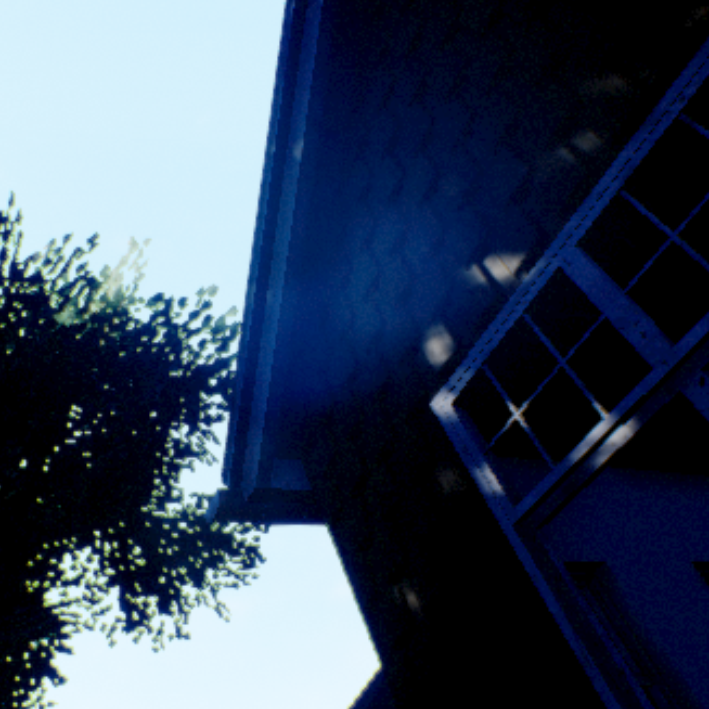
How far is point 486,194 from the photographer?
11.6 ft

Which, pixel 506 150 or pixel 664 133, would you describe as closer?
pixel 664 133

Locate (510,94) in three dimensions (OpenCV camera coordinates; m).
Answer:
(0.71, -1.21, 3.50)

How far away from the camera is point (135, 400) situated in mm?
18963

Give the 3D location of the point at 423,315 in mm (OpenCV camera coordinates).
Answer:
(353, -195, 3770)

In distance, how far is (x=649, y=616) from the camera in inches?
188

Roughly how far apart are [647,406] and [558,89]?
1466 mm

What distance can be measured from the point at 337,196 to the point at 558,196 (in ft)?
6.07

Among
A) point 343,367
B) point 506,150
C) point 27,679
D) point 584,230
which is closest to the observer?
point 584,230

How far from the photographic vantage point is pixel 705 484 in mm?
6818

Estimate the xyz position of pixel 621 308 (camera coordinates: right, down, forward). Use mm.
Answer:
(1002, -161, 2802)

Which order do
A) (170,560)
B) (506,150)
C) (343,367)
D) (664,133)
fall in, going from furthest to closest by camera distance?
(170,560) > (343,367) > (506,150) > (664,133)

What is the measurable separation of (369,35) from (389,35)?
0.78ft

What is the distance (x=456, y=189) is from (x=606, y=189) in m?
0.92

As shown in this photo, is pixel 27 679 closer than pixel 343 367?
No

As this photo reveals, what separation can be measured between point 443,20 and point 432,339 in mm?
1754

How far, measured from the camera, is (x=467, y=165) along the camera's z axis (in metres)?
3.67

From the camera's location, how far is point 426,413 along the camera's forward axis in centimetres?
363

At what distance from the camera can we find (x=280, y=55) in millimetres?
4519

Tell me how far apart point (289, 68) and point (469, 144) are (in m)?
1.43

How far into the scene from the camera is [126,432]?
65.9 ft

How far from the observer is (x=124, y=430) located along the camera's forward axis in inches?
799

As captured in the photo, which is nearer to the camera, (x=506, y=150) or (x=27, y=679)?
(x=506, y=150)
